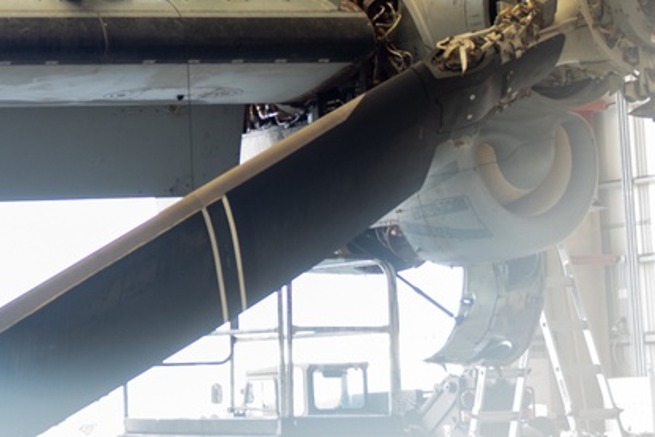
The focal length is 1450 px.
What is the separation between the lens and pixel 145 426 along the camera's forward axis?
10323 mm

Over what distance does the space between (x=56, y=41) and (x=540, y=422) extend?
14.9 metres

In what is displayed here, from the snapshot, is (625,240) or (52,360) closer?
(52,360)

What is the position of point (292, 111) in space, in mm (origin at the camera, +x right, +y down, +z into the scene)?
(-171, -528, 7159)

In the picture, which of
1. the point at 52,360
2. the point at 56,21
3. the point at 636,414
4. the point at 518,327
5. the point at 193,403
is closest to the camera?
the point at 52,360

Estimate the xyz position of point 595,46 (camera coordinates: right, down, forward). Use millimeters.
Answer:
(1173, -761, 6541)

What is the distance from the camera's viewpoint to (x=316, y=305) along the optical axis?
10.9 meters

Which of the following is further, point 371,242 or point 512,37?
point 371,242

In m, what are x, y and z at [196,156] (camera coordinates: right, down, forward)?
(-0.66, -0.31, 7.29)

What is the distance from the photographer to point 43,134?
6862 millimetres

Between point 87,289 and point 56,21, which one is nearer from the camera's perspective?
point 87,289

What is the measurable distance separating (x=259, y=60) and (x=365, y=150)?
0.96 metres

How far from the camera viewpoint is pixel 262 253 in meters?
5.17

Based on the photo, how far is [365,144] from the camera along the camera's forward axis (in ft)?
18.4

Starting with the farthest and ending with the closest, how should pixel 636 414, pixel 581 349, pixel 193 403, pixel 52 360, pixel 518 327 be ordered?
1. pixel 636 414
2. pixel 193 403
3. pixel 581 349
4. pixel 518 327
5. pixel 52 360

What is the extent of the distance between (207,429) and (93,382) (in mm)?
5171

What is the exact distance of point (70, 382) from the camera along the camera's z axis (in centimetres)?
455

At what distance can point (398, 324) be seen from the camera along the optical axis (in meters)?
10.0

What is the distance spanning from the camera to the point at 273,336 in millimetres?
9492

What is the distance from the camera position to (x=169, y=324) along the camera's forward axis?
488 centimetres

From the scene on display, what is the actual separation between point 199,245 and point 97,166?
217 cm

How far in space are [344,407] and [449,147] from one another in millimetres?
10689

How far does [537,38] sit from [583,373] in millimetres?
5899
